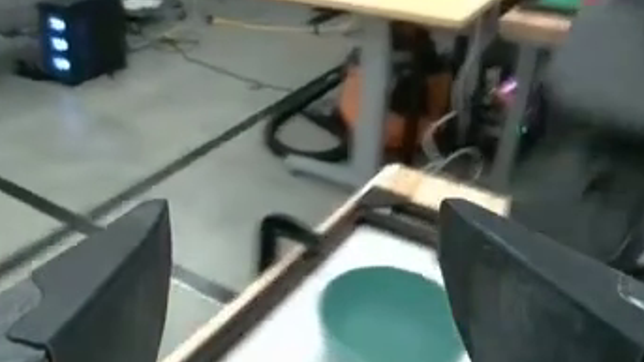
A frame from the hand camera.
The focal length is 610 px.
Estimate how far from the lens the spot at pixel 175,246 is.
219.7 cm.

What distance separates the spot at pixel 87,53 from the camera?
336.1 cm.

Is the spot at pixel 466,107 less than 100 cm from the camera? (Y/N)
N.

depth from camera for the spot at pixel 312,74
386.8 cm.

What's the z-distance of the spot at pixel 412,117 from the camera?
272.6 cm.

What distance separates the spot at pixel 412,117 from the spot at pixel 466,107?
24.1 cm.

